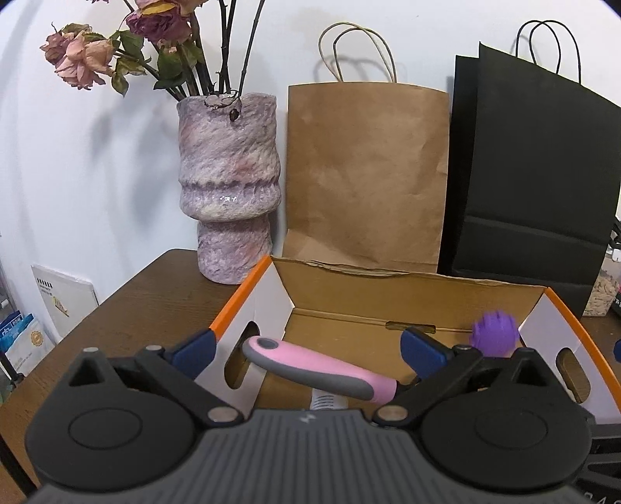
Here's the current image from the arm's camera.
The estimated depth of the open cardboard box at column 392, row 286 from the camera is 11.4 in.
Of the two, the point at column 509, row 235 and the pink-handled pet brush at column 322, row 369, the farther is the point at column 509, row 235.
Comparing the point at column 252, row 332 and the purple vase at column 228, row 182, the more distant object is the purple vase at column 228, row 182.
In this image, the depth of the brown paper bag at column 363, row 175 is roughly 12.8 in.
